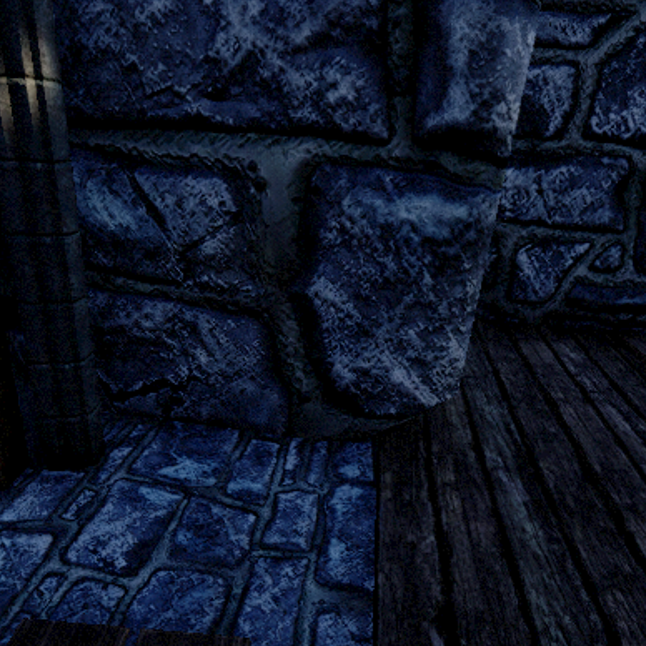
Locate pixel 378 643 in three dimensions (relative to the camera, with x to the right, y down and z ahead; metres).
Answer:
(0.13, 0.73, 1.13)

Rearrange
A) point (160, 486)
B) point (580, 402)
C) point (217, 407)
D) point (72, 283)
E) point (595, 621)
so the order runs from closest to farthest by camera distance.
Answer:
point (595, 621) → point (72, 283) → point (160, 486) → point (217, 407) → point (580, 402)

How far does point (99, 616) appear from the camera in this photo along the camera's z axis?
3.73 feet

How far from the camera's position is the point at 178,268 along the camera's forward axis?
1.79 metres

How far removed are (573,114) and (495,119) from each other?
1728 mm

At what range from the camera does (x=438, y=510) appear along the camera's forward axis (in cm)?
162

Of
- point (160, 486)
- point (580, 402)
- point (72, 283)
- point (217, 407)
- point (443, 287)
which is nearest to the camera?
point (72, 283)

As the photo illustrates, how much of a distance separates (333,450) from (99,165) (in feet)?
4.02

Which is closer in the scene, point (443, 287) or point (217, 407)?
point (443, 287)

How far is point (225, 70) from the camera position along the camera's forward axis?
1.60 m

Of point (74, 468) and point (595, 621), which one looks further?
point (74, 468)

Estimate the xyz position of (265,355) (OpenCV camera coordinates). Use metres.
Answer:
(-0.20, 0.12, 1.86)

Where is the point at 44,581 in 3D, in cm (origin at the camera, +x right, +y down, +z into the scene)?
(-69, 64, 121)

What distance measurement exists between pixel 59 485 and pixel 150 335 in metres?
0.59

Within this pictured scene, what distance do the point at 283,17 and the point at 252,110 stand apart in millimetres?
241

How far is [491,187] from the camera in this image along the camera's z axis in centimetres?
169

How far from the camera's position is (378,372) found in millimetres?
1838

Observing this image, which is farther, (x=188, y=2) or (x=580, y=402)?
(x=580, y=402)

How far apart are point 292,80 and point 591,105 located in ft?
6.86

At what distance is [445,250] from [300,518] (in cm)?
93

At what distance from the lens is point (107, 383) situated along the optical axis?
197 centimetres

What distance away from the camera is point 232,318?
6.01 feet

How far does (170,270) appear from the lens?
180 centimetres
